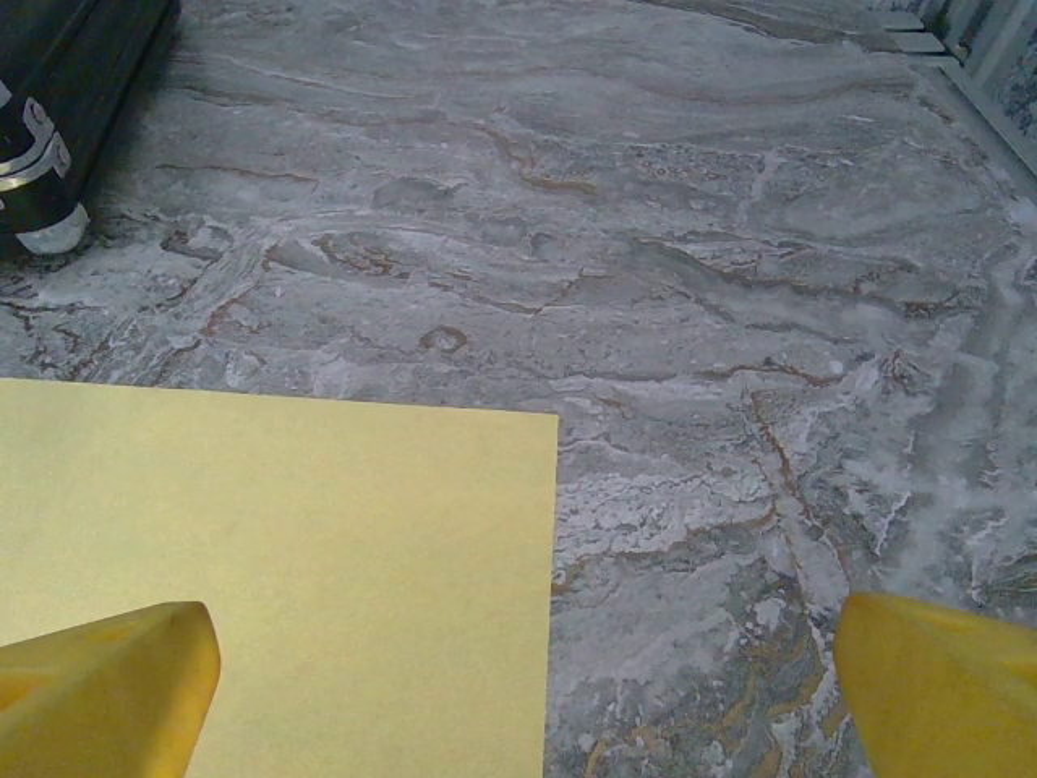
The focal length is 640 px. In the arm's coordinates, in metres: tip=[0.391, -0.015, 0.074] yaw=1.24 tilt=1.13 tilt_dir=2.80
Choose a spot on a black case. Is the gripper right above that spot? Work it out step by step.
Black case: pixel (73, 55)
Going straight down, the gripper lands at: (524, 719)
Error right in the image ≈ -0.154 m
Error up in the image ≈ 0.196 m
Image right, in the arm's axes = (cos(yaw), sin(yaw)) = (cos(1.24), sin(1.24)) = (0.325, 0.946)
Image up, in the arm's axes = (-sin(yaw), cos(yaw)) = (-0.946, 0.325)
Move = error right × image right + error up × image up = -0.154 × (0.325, 0.946) + 0.196 × (-0.946, 0.325) = (-0.235, -0.082) m
Goal = tip + move = (0.391, -0.015) + (-0.235, -0.082) = (0.156, -0.097) m
Distance to move = √((-0.235)² + (-0.082)²) = 0.249 m
Lined up (within 0.02 m)? 0.249 ≥ 0.02, so no
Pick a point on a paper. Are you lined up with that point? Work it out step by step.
Paper: pixel (362, 543)
Going straight down, the gripper lands at: (524, 719)
Error right in the image ≈ -0.041 m
Error up in the image ≈ 0.041 m
Image right, in the arm's axes = (cos(yaw), sin(yaw)) = (cos(1.24), sin(1.24)) = (0.325, 0.946)
Image up, in the arm's axes = (-sin(yaw), cos(yaw)) = (-0.946, 0.325)
Move = error right × image right + error up × image up = -0.041 × (0.325, 0.946) + 0.041 × (-0.946, 0.325) = (-0.052, -0.025) m
Goal = tip + move = (0.391, -0.015) + (-0.052, -0.025) = (0.339, -0.040) m
Distance to move = √((-0.052)² + (-0.025)²) = 0.058 m
Lined up (within 0.02 m)? 0.058 ≥ 0.02, so no
